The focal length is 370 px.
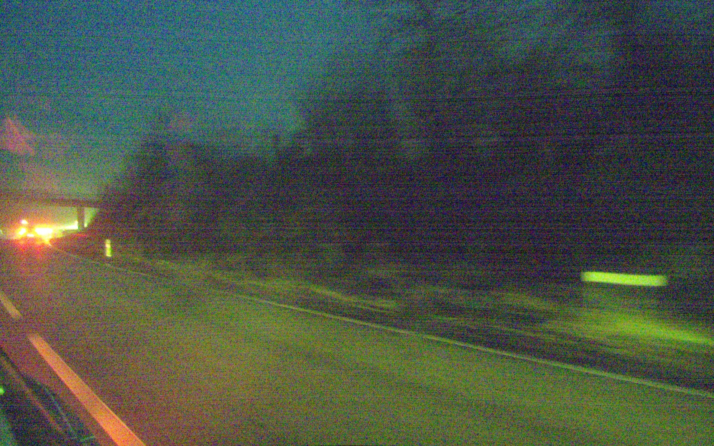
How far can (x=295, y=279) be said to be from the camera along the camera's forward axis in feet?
40.4

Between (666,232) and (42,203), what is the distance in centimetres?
7032

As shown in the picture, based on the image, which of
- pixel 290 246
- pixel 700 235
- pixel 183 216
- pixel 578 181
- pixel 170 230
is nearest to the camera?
pixel 700 235

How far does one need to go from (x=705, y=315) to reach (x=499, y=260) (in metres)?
4.04

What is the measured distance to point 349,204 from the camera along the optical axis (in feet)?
48.4

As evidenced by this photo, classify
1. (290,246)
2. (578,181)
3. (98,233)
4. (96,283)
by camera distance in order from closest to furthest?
(578,181), (96,283), (290,246), (98,233)

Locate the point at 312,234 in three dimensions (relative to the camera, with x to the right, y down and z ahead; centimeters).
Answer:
(-164, 51, 1568)

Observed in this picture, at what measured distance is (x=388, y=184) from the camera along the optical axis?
1358 centimetres

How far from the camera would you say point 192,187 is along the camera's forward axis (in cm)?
2200

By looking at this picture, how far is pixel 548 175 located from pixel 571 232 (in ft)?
4.57

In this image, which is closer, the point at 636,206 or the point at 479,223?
the point at 636,206

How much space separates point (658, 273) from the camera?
7491mm

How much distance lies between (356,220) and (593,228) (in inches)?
301

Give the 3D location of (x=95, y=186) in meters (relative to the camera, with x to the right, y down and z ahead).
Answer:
(-29.74, -3.98, 43.01)

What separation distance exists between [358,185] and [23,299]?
9.32 metres

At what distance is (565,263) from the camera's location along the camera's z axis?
334 inches

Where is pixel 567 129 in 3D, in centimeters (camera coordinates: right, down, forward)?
(602, -251, 1033)

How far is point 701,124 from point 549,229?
3827 mm

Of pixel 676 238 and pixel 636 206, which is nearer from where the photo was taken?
pixel 676 238

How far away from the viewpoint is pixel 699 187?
24.2 ft

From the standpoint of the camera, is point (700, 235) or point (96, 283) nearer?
point (700, 235)

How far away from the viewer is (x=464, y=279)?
9438mm

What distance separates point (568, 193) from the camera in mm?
8756
